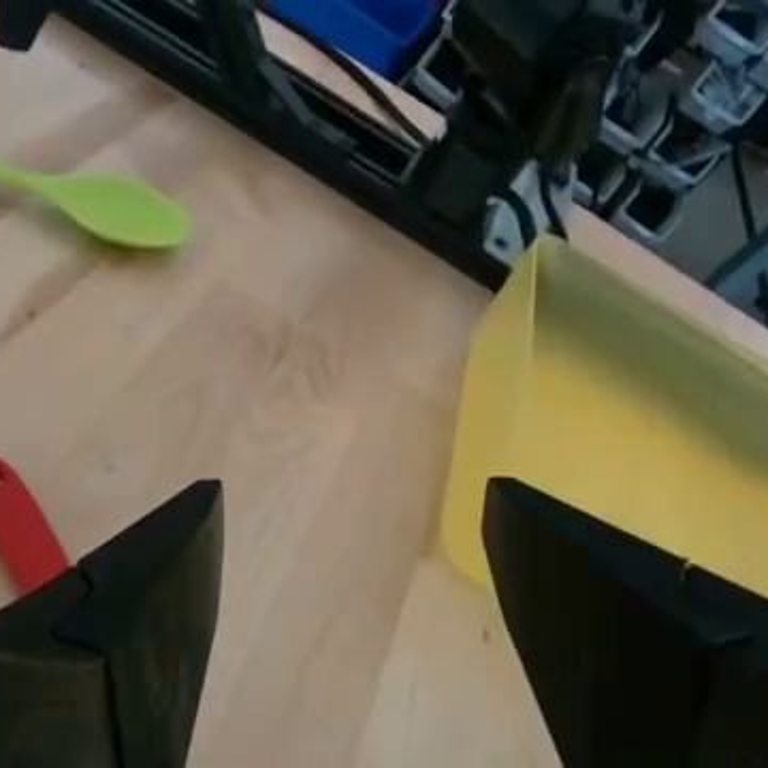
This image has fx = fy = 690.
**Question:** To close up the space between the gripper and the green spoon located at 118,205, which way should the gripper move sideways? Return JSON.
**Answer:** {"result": "left"}

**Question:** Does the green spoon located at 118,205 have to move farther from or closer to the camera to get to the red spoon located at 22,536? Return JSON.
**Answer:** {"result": "closer"}

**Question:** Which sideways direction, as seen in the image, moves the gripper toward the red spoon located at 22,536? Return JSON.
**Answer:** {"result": "left"}

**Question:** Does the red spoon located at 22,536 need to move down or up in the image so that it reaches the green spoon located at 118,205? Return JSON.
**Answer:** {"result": "up"}

